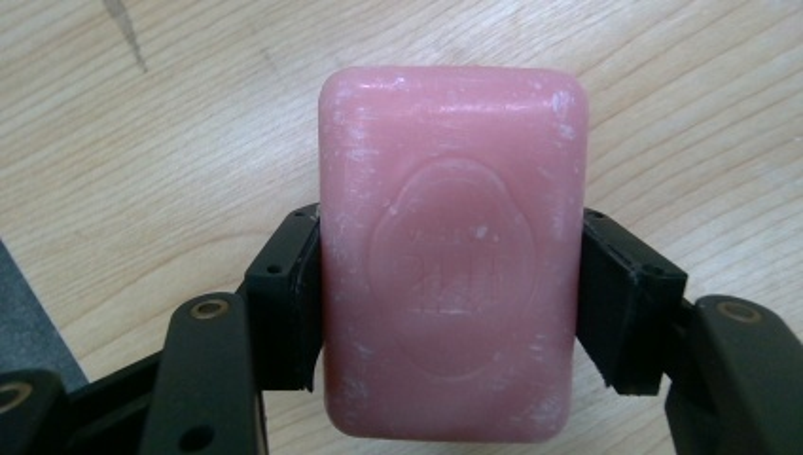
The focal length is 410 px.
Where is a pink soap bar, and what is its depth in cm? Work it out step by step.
Pixel: (453, 143)
Edges: (322, 254), (578, 254)
Apparent size = 578 - 322 = 256 px
Physical size ≈ 5.0 cm
Depth = focal length * physical size / apparent size = 410 * 5.0 / 256 = 8.0 cm
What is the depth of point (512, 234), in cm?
7.6
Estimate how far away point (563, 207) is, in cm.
7.6
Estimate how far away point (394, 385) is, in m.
0.08
